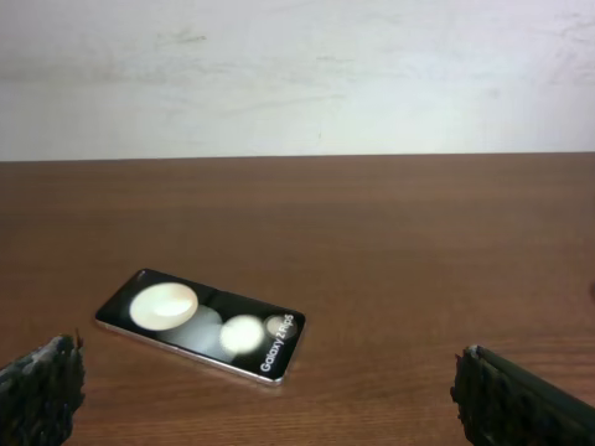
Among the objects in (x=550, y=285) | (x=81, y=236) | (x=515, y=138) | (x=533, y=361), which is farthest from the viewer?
(x=515, y=138)

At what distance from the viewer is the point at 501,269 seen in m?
0.41

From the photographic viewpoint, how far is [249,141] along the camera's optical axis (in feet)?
1.99

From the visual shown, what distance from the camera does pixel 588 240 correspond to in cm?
46.9

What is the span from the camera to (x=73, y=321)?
323 mm

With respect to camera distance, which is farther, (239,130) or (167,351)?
(239,130)

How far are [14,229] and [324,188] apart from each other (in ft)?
1.22

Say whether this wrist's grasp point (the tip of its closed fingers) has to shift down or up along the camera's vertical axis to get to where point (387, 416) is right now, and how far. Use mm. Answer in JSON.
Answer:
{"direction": "down", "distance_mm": 96}

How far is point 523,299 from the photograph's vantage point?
1.243 ft

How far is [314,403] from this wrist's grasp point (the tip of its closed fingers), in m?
0.20

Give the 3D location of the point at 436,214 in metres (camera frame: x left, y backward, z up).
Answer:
(-0.170, -0.501, 0.010)

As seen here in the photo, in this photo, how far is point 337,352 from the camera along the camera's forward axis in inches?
12.38

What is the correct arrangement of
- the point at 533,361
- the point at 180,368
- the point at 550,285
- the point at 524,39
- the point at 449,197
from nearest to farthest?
1. the point at 180,368
2. the point at 533,361
3. the point at 550,285
4. the point at 449,197
5. the point at 524,39

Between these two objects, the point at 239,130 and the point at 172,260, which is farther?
the point at 239,130

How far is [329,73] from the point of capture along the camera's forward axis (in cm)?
57.2

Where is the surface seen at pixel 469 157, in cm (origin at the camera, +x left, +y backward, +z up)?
(-27.4, -65.7, 10.4)

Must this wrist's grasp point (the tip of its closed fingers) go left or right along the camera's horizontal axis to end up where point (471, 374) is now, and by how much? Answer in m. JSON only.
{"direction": "right", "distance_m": 0.046}

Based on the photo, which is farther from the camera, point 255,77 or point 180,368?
point 255,77

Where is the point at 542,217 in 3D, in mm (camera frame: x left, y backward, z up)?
(-300, -507, 7)

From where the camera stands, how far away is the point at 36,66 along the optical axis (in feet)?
1.67

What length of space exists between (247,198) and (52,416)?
17.18 inches

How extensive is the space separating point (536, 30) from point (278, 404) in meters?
0.61

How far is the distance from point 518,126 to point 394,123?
0.21 m

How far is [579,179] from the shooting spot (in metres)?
0.61

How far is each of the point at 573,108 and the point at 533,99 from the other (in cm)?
7.4

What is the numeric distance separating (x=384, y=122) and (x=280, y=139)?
161 mm

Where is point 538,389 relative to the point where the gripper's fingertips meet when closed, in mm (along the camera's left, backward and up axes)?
(-49, 21, 4)
